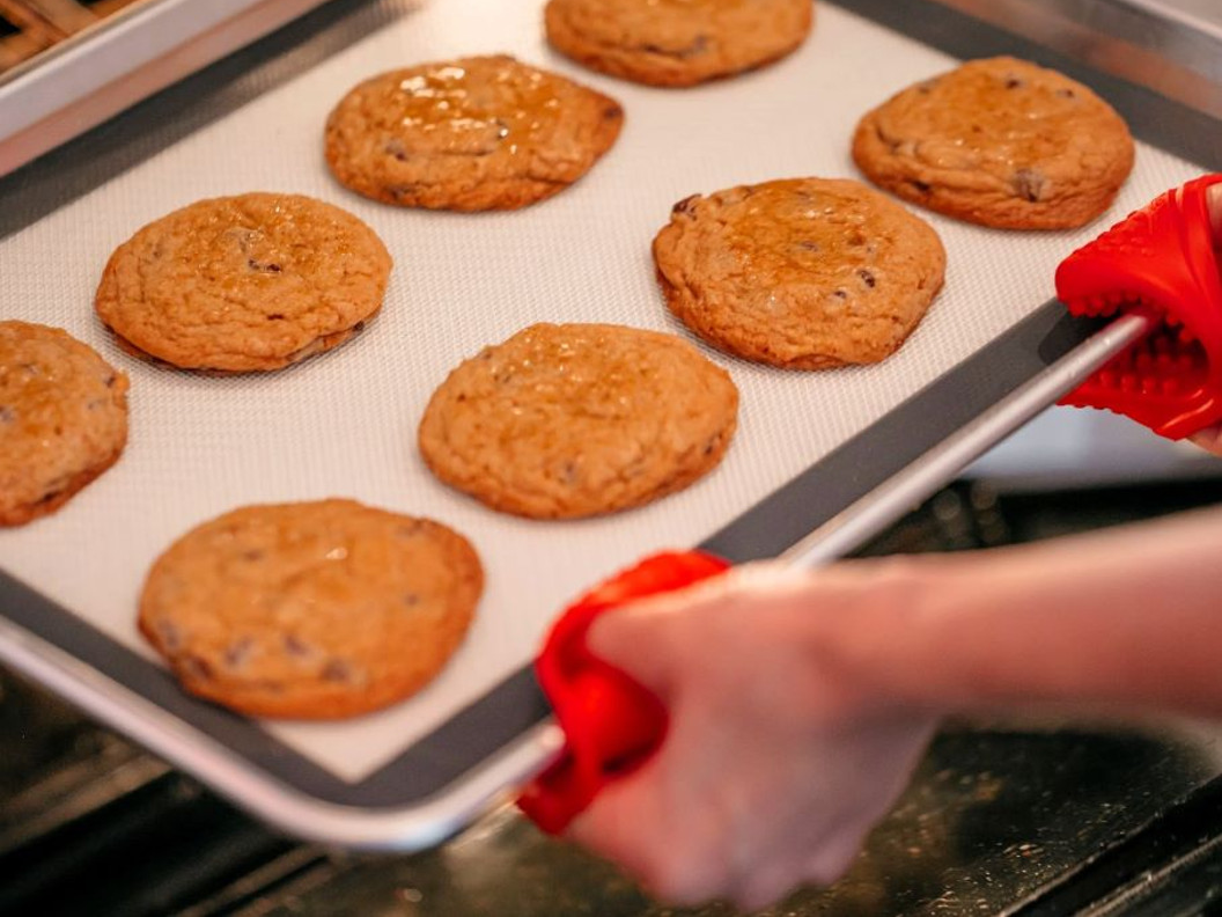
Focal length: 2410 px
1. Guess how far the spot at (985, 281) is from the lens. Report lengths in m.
0.791m
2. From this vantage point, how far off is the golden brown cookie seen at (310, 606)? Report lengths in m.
0.657m
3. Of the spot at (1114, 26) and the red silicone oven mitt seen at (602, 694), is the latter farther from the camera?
no
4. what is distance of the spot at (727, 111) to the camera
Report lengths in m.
0.872m
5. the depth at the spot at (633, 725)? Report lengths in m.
0.605m
